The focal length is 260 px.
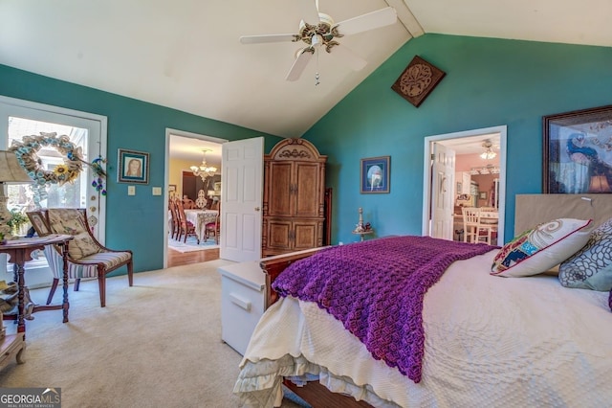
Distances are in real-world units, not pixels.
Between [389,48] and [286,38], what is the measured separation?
230 centimetres

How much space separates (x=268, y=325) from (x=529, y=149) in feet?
10.9

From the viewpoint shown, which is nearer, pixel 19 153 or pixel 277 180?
pixel 19 153

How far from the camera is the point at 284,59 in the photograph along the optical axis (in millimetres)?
3506

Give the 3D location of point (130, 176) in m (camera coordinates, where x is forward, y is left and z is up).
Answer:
(3.55, 2.40, 0.37)

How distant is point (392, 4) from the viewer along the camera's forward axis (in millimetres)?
3047

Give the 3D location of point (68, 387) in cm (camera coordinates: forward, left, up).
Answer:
(143, 131, -101)

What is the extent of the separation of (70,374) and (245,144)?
343 centimetres

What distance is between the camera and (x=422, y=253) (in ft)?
5.18

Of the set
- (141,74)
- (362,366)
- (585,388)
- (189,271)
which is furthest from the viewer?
(189,271)

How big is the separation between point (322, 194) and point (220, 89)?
2.24 m

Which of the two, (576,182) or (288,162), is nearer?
(576,182)

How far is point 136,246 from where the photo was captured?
3617mm

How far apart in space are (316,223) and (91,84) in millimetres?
3547

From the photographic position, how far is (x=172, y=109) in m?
3.90

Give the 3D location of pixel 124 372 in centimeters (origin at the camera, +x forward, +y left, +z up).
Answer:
(158, 110, -102)

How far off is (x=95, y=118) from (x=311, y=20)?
2.99 meters

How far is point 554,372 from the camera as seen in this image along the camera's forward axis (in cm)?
71

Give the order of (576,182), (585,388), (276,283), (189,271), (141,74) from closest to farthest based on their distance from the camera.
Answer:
1. (585,388)
2. (276,283)
3. (576,182)
4. (141,74)
5. (189,271)

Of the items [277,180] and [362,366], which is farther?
[277,180]

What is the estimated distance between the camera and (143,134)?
3656 mm

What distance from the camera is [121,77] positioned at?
10.4ft

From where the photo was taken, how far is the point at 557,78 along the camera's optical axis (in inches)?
107
